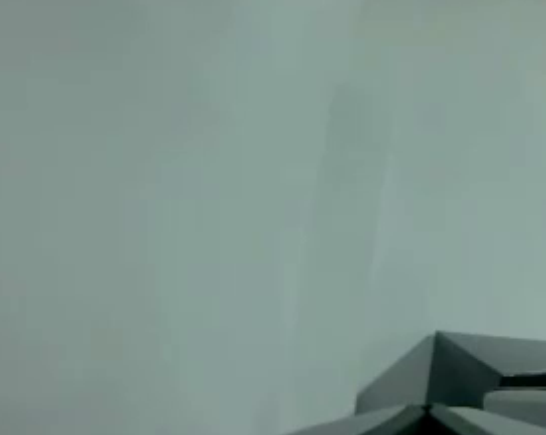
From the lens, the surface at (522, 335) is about 524 millimetres away.
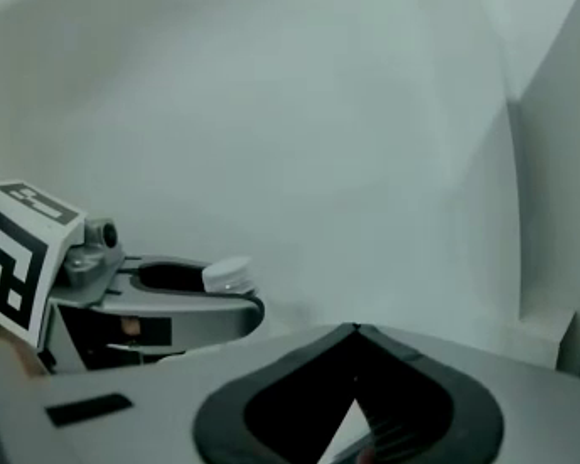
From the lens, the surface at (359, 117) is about 364 millimetres away.
